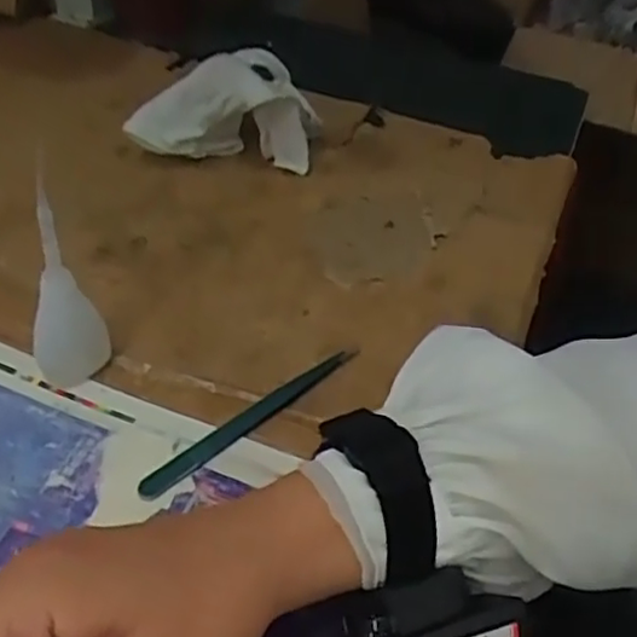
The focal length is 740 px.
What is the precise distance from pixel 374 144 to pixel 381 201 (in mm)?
61

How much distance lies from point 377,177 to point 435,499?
0.281 meters

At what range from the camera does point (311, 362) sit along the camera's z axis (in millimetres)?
386

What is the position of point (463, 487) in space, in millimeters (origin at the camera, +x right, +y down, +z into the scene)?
(53, 61, 268)

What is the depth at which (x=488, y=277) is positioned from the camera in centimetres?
43.3

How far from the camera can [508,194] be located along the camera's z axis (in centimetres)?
49.7

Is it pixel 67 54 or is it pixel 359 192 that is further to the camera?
pixel 67 54

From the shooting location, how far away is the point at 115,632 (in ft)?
0.683

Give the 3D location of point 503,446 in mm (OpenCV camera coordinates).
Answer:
(70, 49, 280)

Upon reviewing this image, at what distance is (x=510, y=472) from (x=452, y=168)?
0.950 ft

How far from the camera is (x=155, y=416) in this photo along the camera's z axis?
1.180 feet

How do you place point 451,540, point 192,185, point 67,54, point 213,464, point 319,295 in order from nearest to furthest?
point 451,540, point 213,464, point 319,295, point 192,185, point 67,54

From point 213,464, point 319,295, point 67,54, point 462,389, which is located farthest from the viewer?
point 67,54

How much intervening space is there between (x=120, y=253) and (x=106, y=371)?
90 mm

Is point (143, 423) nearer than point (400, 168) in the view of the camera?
Yes

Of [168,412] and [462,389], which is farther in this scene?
[168,412]

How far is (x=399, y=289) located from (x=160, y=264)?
140 mm

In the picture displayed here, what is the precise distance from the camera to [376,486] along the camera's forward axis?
0.851ft

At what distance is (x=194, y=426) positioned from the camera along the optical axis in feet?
1.164

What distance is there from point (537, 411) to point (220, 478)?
0.143m

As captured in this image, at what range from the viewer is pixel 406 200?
1.583 feet

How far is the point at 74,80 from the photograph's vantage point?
550mm

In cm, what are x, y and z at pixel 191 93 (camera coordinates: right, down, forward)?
(-7.9, -14.0, 46.5)
